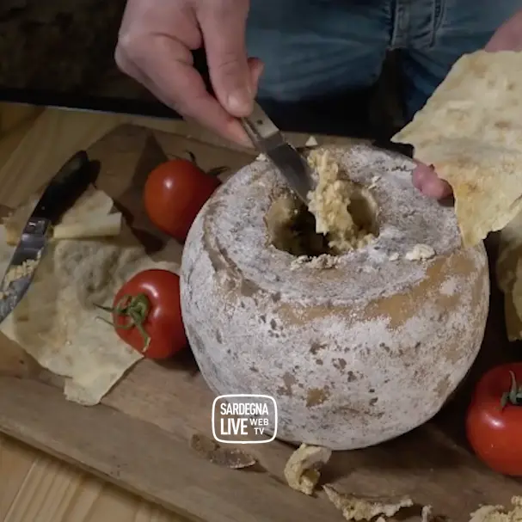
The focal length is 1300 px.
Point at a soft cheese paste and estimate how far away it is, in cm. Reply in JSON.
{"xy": [334, 205], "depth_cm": 74.6}
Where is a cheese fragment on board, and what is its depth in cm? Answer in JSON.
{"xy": [305, 467], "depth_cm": 77.8}
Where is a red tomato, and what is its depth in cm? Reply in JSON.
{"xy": [150, 314], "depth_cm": 83.4}
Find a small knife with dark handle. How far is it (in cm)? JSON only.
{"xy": [279, 152], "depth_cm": 76.3}
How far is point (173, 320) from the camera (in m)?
0.832
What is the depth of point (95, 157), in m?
0.986
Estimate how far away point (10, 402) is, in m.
0.834
